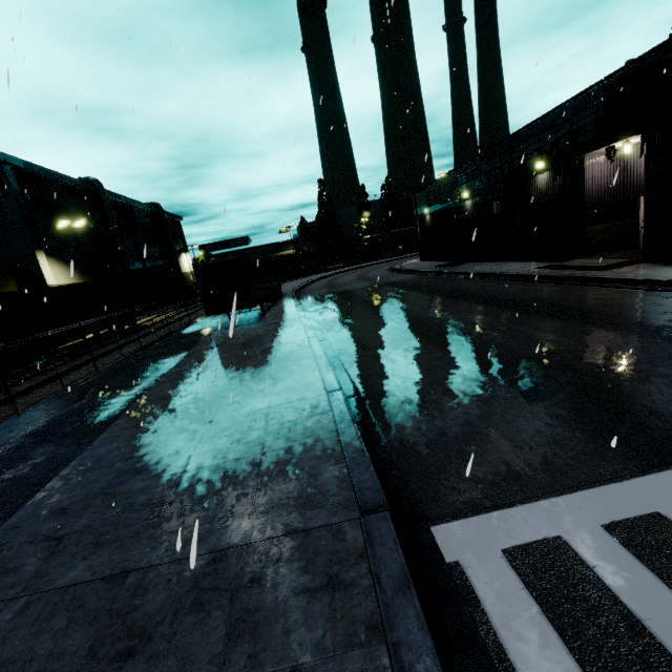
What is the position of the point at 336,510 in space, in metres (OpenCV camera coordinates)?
(0.01, 2.02, 3.88)

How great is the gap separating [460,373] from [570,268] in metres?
12.6

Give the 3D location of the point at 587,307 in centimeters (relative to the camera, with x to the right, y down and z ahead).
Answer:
(798, -92, 1066)

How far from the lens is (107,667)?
2711 millimetres

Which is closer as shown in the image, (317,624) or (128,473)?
(317,624)

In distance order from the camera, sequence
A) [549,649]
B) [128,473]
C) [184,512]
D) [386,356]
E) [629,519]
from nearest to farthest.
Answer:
[549,649], [629,519], [184,512], [128,473], [386,356]

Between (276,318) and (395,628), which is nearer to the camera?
(395,628)

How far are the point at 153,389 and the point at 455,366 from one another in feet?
28.0

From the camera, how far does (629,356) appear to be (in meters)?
6.82

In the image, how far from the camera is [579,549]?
10.5ft

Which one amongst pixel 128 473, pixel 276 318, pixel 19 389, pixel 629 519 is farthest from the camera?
pixel 276 318

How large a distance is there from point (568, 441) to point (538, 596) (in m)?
2.49

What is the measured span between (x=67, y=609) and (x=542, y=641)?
4284mm

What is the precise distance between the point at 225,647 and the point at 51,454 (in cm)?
760

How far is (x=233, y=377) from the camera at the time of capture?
379 inches

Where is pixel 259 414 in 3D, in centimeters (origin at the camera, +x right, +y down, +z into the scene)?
(-155, 160, 685)

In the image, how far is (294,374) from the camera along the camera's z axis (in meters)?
8.87

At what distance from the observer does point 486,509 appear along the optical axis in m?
3.84

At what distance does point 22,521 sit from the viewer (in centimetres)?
483

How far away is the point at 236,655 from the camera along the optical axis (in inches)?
103

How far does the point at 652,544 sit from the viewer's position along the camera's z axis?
3.11 m

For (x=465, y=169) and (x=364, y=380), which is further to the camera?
(x=465, y=169)

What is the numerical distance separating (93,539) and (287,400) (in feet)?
12.5
